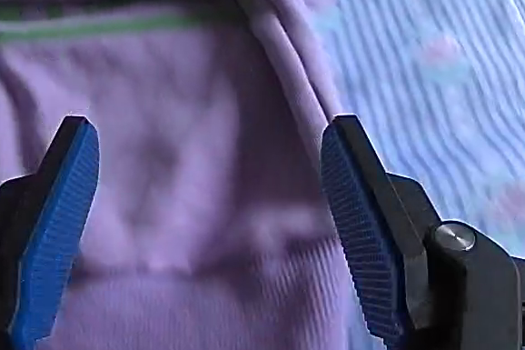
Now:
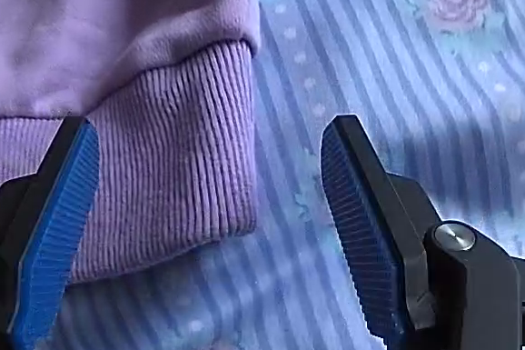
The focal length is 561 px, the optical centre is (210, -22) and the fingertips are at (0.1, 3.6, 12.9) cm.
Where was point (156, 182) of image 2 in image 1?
[268, 347]
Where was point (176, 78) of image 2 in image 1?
[289, 266]
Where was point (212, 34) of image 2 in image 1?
[323, 232]
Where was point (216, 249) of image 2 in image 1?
out of view
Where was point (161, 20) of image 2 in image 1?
[269, 204]
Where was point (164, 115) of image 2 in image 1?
[276, 295]
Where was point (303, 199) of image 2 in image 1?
out of view
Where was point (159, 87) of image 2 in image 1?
[273, 272]
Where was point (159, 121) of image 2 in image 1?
[271, 298]
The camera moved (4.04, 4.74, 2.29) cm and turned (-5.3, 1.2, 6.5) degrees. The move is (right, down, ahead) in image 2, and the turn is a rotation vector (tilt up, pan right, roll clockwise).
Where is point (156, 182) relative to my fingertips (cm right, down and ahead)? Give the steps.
Same point in image 1: (268, 347)
Lens distortion: too large to triangulate
Depth ≈ 13.4 cm
Right of the camera ≈ -1.3 cm
Down from the camera ≈ 5.1 cm
Offset = (right, down, depth) - fingertips = (-1.3, 5.1, 13.4) - (0.1, 3.6, 12.9) = (-1.4, 1.5, 0.5) cm
Between the fingers? maybe
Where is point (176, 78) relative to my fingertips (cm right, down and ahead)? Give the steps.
Same point in image 1: (289, 266)
Lens distortion: too large to triangulate
Depth ≈ 15.0 cm
Right of the camera = (x - centre x) × depth / focal length = (176 - 210) × 15.0 / 561 = -0.9 cm
Down from the camera = (y - centre y) × depth / focal length = (78 - (-22)) × 15.0 / 561 = 2.7 cm
Offset = (right, down, depth) - fingertips = (-0.9, 2.7, 15.0) - (0.1, 3.6, 12.9) = (-1.0, -0.9, 2.1) cm
Between the fingers? no
